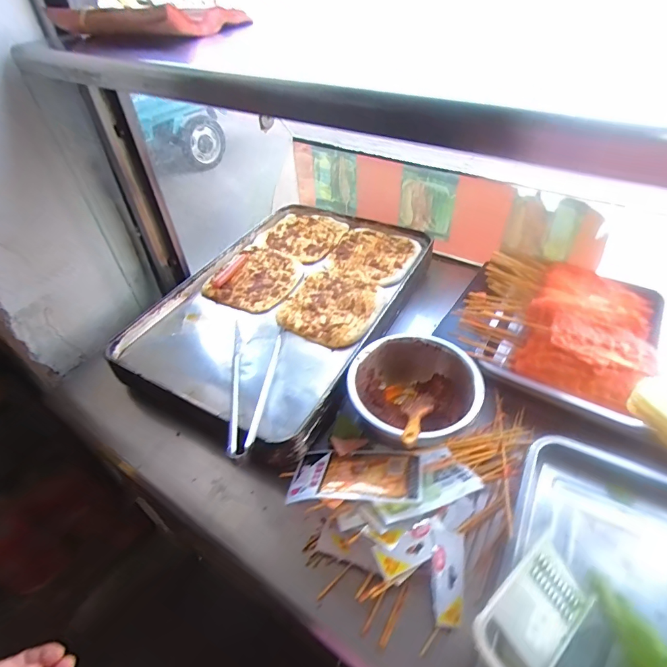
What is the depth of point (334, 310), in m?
0.772
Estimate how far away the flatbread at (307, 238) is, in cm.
96.7
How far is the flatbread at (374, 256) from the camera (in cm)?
90.0
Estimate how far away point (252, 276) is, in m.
0.855
